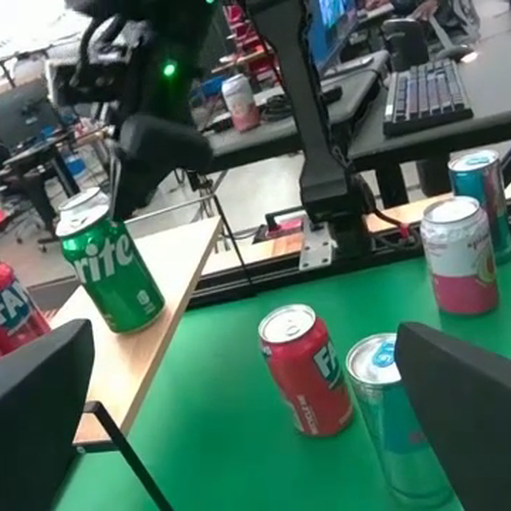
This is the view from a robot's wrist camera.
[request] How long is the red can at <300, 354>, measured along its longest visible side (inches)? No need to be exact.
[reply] 5in
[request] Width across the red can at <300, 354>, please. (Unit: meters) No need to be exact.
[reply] 0.06m
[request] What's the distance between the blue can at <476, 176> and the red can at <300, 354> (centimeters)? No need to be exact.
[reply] 31cm
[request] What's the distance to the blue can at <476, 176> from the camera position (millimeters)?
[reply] 521mm
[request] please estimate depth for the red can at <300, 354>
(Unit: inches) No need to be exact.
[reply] 16in
